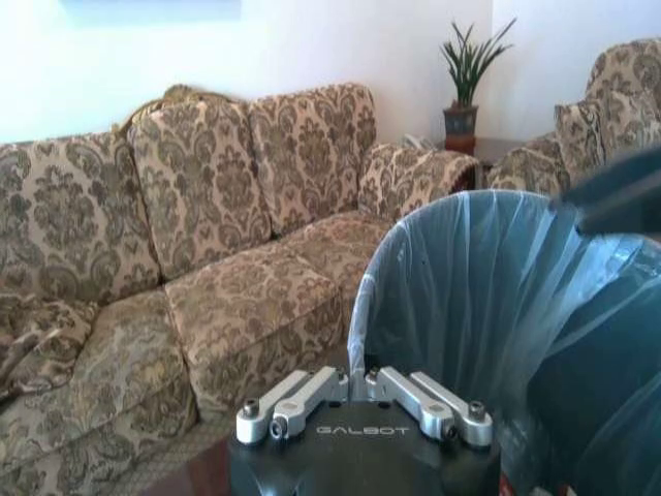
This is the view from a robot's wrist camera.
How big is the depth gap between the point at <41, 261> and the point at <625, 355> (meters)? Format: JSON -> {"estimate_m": 1.02}
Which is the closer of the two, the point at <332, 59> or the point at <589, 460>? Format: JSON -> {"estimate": "point at <589, 460>"}
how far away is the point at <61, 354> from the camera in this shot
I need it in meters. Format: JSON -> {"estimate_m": 1.02}
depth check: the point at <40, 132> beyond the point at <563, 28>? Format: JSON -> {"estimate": false}
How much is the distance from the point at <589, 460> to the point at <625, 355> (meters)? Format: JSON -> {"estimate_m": 0.07}
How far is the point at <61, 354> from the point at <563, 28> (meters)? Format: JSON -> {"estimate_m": 3.29}
